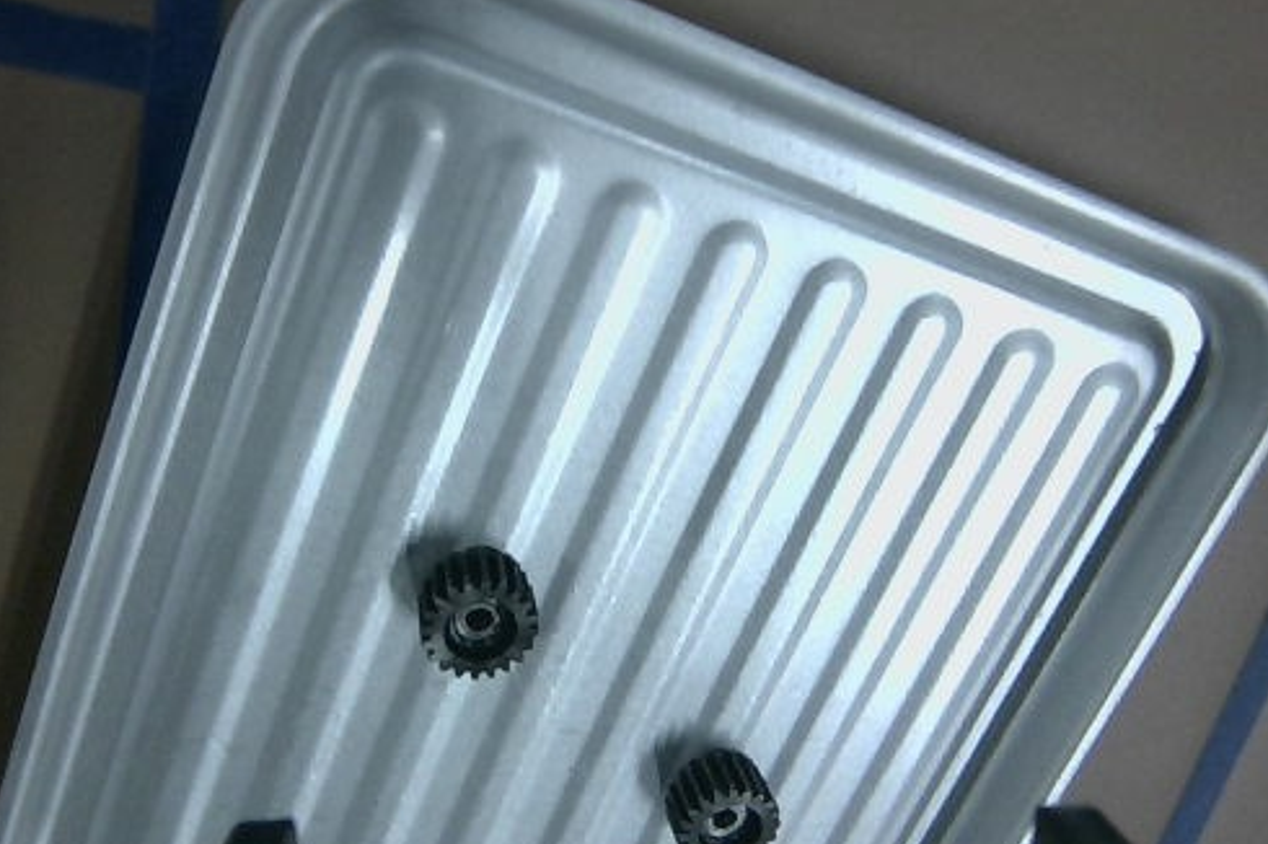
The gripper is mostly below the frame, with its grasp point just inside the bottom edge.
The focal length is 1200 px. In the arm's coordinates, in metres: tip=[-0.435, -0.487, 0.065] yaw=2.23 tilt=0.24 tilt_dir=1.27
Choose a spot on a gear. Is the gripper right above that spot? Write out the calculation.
Gear: pixel (723, 809)
Spot straight below the gripper: (576, 596)
Offset right in the image ≈ 0.028 m
Offset up in the image ≈ -0.046 m
Image right, in the arm's axes = (cos(yaw), sin(yaw)) = (cos(2.23), sin(2.23)) = (-0.612, 0.790)
Image up, in the arm's axes = (-sin(yaw), cos(yaw)) = (-0.790, -0.612)
Move = offset right · image right + offset up · image up = 0.028 · (-0.612, 0.790) + (-0.046) · (-0.790, -0.612) = (0.019, 0.050) m
Goal = tip + move = (-0.435, -0.487) + (0.019, 0.050) = (-0.416, -0.437) m
Distance to move = √(0.019² + 0.050²) = 0.053 m
Lined up (within 0.02 m)? 0.053 ≥ 0.02, so no
